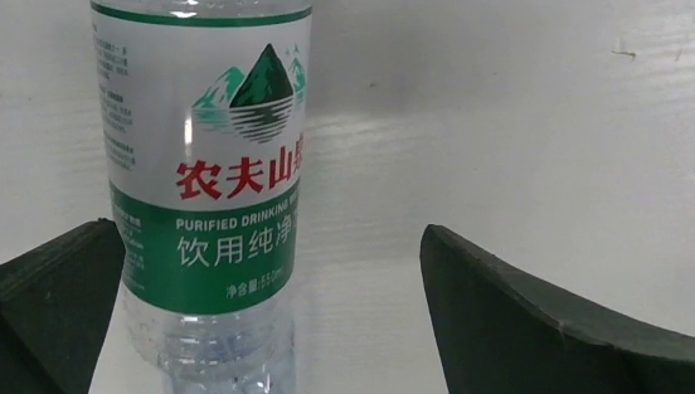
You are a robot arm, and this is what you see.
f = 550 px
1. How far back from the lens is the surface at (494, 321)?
Approximately 0.10 m.
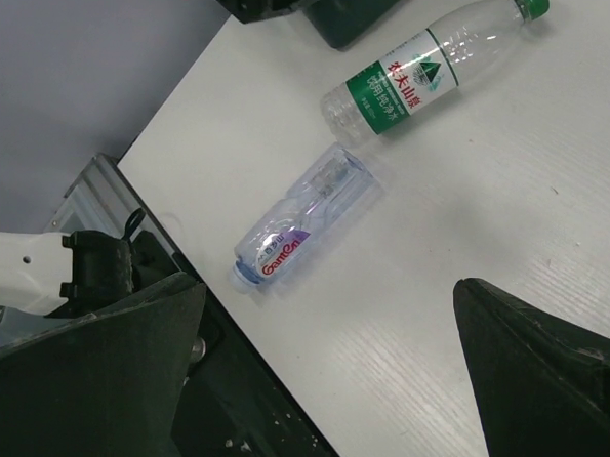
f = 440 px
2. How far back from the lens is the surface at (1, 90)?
Approximately 0.58 m.
